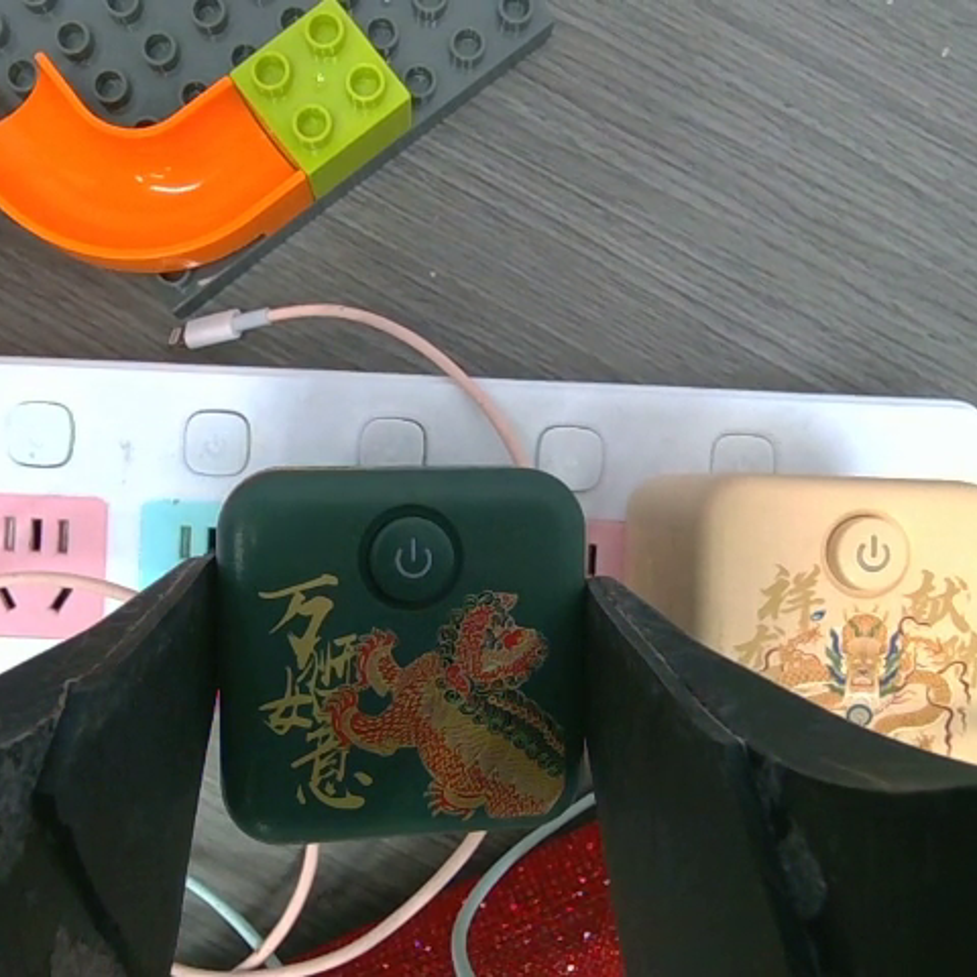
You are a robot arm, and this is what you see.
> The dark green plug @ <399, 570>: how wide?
5.4 centimeters.
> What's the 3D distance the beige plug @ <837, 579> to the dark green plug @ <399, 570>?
7.8 centimeters.
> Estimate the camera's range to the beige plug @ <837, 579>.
15.1 centimeters.
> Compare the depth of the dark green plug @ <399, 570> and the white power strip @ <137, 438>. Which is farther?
The white power strip.
